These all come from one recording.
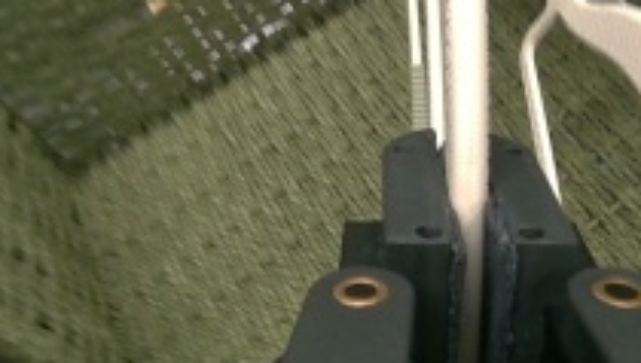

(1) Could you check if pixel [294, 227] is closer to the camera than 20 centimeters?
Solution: No.
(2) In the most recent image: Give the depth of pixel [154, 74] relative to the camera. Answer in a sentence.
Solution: From where the picture was taken, pixel [154, 74] is about 33.6 centimeters away.
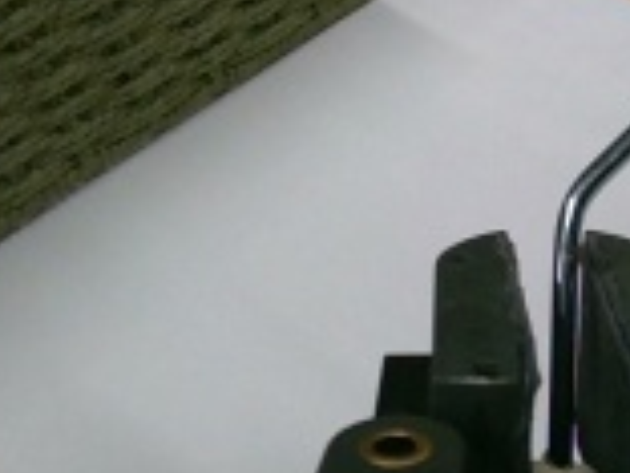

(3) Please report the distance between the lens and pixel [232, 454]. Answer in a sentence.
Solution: Pixel [232, 454] is at a depth of 24.2 centimeters.
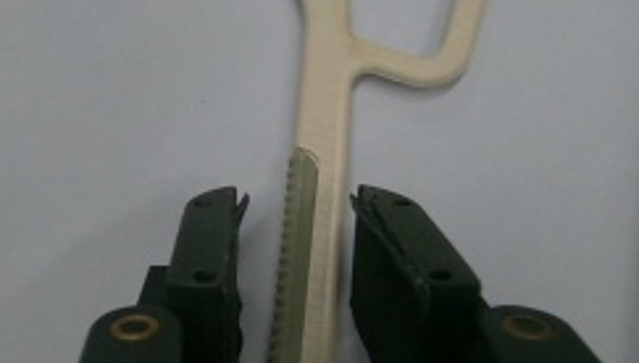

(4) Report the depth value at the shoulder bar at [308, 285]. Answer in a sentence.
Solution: In camera coordinates, the shoulder bar at [308, 285] has a depth of 10.4 centimeters.
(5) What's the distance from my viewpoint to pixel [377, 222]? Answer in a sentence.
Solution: From the viewpoint of this photo, pixel [377, 222] is 8.4 centimeters away.
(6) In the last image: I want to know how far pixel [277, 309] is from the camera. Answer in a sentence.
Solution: The camera is separated from pixel [277, 309] by 10.4 centimeters.
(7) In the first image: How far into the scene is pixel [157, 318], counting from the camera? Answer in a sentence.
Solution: The camera is separated from pixel [157, 318] by 30.1 centimeters.
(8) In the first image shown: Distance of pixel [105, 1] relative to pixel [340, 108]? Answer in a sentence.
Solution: Going straight from pixel [340, 108] to pixel [105, 1] covers 11.6 centimeters.
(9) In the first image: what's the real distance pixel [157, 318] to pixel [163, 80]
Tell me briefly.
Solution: Straight-line distance, pixel [157, 318] to pixel [163, 80]: 11.8 centimeters.
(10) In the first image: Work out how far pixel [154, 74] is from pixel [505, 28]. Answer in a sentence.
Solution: The 3D distance between pixel [154, 74] and pixel [505, 28] comes to 17.4 centimeters.
